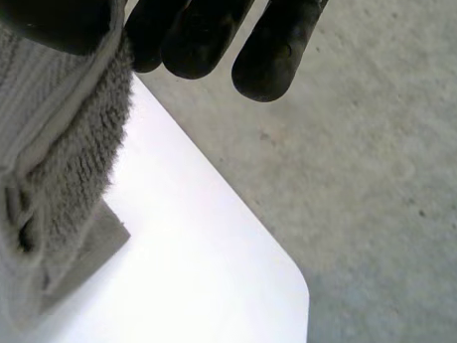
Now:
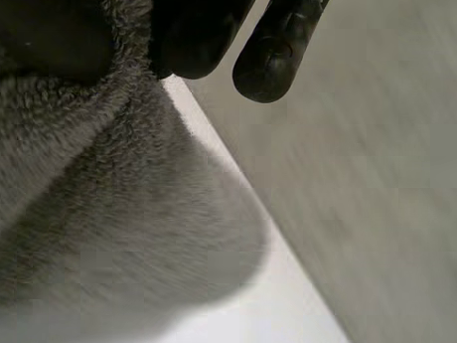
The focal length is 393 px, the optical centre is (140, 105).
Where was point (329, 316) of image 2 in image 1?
[175, 125]
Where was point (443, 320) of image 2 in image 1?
[243, 106]
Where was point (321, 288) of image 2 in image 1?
[170, 108]
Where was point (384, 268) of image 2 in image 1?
[207, 82]
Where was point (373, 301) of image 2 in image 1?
[202, 107]
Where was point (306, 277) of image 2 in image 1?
[158, 103]
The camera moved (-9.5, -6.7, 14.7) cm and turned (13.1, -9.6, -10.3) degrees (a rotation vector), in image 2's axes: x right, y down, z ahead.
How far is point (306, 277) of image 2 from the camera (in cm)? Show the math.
Match in image 1: (158, 103)
Lens distortion: small
With the camera's turn undone = (158, 103) rotated by (-13.1, 9.6, 10.3) degrees = (218, 205)
Parallax in x = 218 − 306 = -88 px
Pixels from centre = 218 − 140 = 78 px
Depth = (focal length × move right − pixels from centre × move ahead) / parallax = (393 × (-9.5) − 78 × 14.7) / (-88) = (-3733.5 − 1146.6) / (-88) = -4880.1 / (-88) = 55.5 cm
